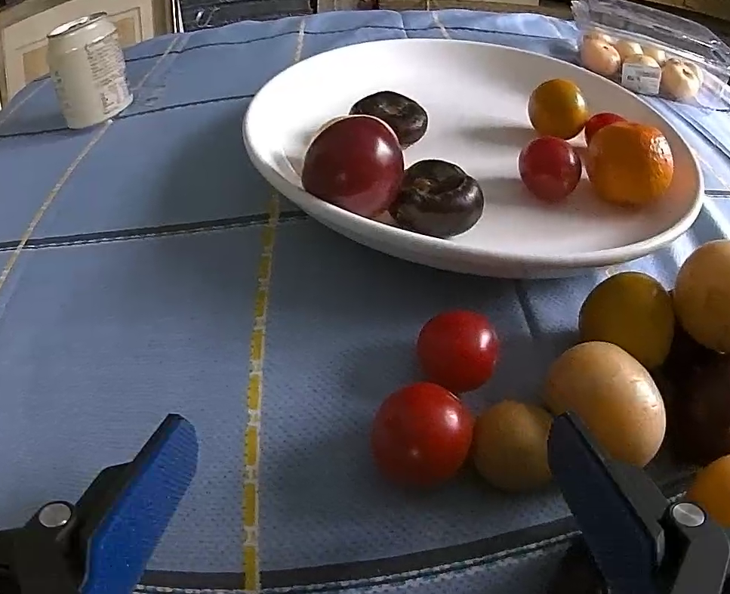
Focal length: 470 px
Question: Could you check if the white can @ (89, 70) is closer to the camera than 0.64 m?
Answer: yes

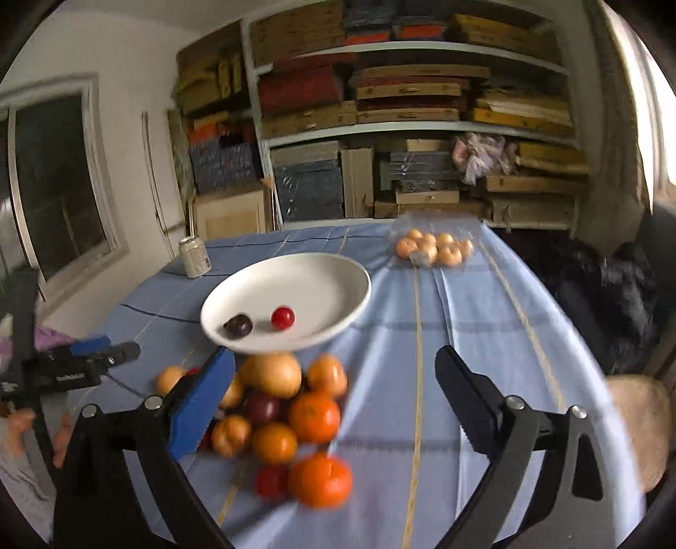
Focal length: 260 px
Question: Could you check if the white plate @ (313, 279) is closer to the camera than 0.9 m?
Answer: yes

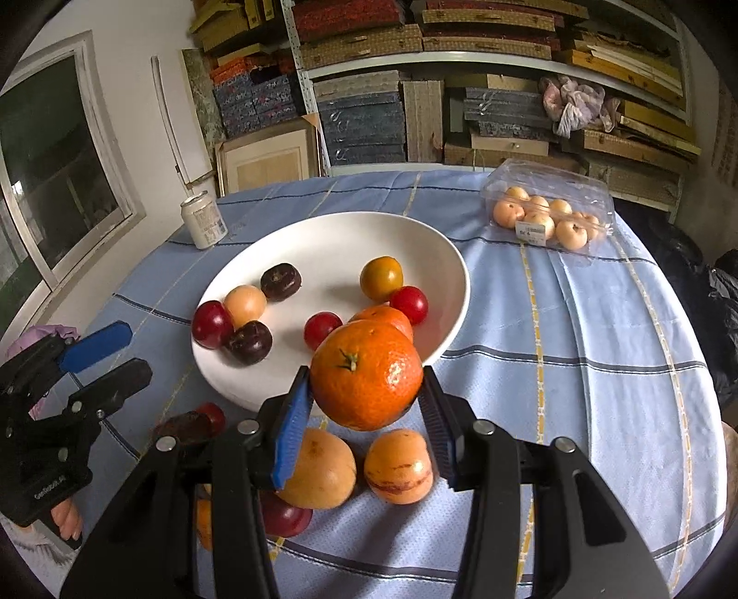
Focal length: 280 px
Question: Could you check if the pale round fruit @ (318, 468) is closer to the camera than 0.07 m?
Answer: no

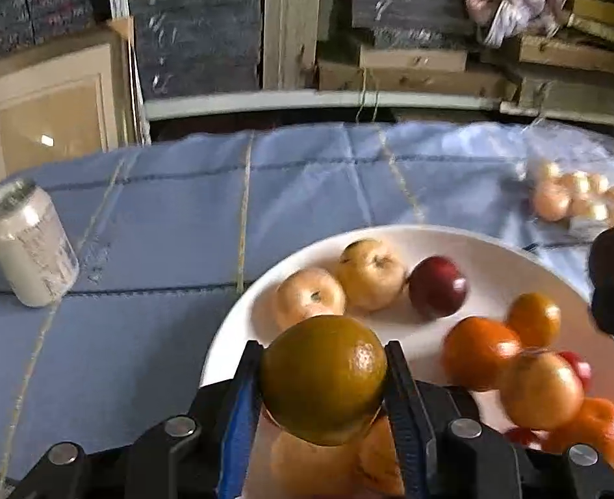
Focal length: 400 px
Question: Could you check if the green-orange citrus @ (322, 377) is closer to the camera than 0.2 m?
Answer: yes

